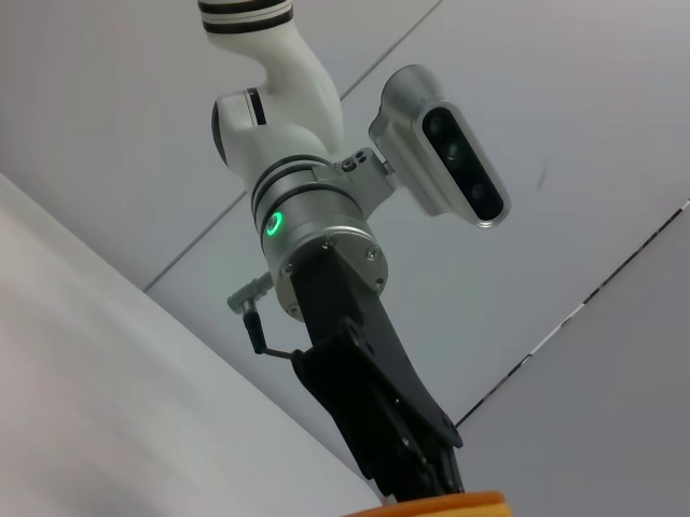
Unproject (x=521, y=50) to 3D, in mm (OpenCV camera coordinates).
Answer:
(202, -252, 787)

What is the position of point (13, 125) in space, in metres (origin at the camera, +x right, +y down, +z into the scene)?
(-0.358, -0.142, 0.696)

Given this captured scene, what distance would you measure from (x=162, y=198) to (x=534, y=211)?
463 millimetres

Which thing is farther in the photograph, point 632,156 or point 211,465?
point 632,156

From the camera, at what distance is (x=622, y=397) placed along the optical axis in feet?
2.429

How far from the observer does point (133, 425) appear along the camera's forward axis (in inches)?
18.38

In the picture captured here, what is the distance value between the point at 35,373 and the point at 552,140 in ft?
2.134

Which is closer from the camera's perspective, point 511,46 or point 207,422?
point 207,422

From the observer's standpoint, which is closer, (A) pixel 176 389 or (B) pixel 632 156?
(A) pixel 176 389

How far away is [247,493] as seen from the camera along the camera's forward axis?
53.2cm

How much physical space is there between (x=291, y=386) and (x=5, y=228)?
0.397m

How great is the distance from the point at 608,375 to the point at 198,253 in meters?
0.505

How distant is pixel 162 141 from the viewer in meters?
0.732

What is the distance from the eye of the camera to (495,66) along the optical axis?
785 millimetres

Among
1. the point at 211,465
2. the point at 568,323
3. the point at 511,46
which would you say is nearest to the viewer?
the point at 211,465

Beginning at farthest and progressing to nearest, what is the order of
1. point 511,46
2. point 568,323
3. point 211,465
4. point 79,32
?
1. point 568,323
2. point 511,46
3. point 79,32
4. point 211,465

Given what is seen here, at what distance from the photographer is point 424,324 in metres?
0.854

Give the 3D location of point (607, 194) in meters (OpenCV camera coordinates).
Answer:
(0.335, -0.086, 0.865)

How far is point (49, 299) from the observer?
0.518 meters

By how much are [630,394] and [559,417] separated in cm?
8.9

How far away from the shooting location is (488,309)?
0.868 metres

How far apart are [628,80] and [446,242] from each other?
12.06 inches

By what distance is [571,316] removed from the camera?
896 millimetres
